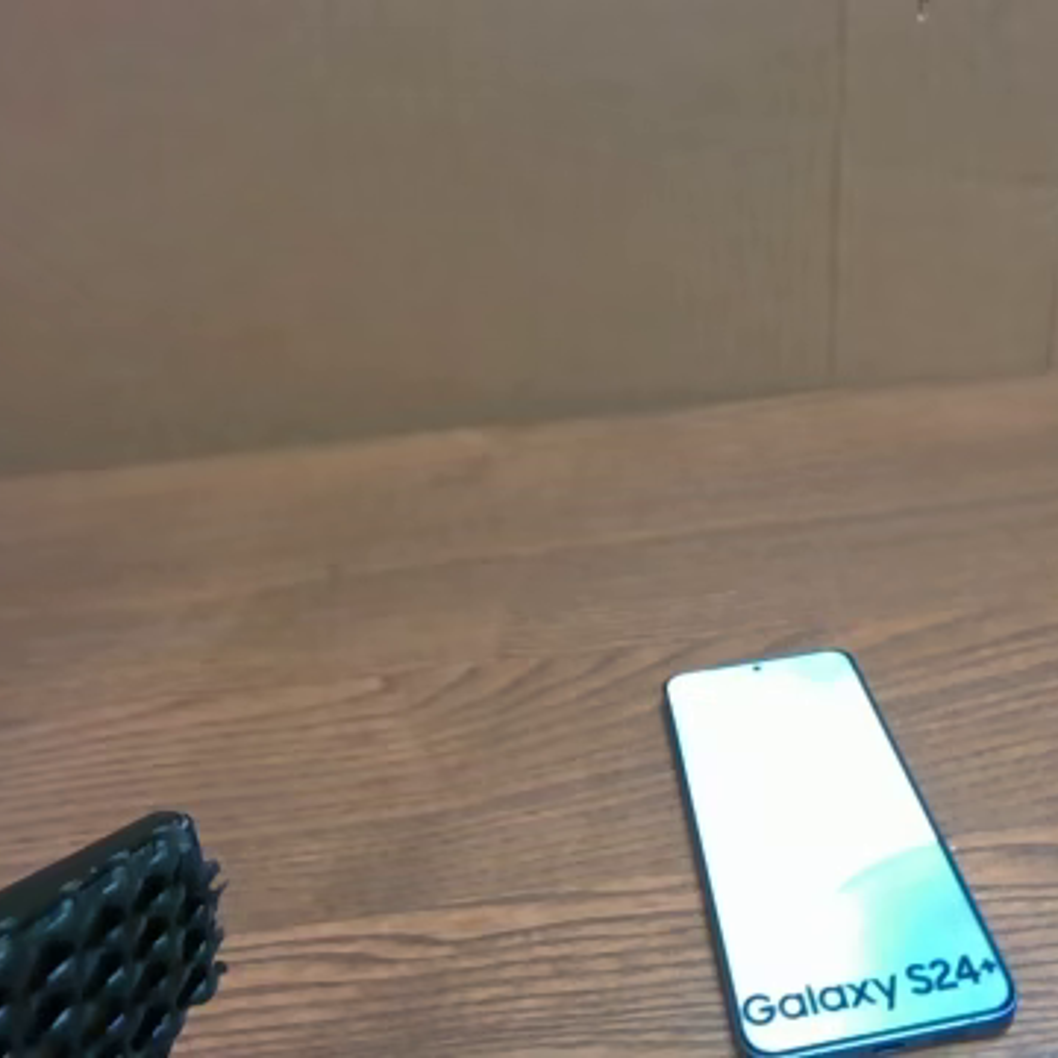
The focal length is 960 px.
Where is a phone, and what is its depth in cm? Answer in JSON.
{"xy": [856, 950], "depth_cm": 26.4}
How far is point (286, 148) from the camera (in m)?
0.534
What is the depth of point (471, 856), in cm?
31.5
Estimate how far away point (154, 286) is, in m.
0.566
